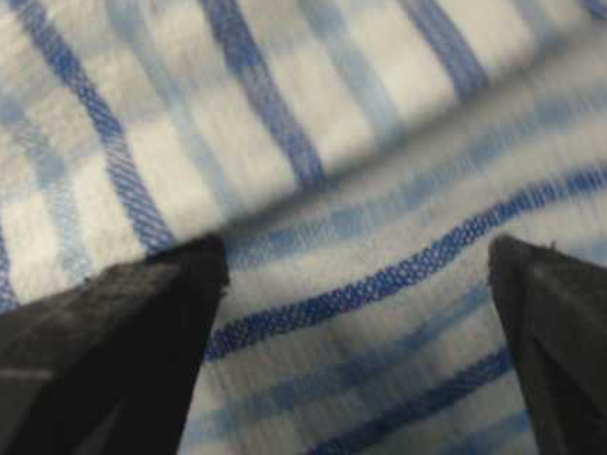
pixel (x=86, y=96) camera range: 0.142 meters
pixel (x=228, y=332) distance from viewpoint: 0.151 meters
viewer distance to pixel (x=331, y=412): 0.151 meters
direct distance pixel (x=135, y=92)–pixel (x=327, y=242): 0.037 meters
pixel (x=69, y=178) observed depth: 0.142 meters
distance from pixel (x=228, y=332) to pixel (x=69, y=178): 0.035 meters
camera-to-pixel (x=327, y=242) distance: 0.147 meters
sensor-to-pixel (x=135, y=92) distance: 0.142 meters
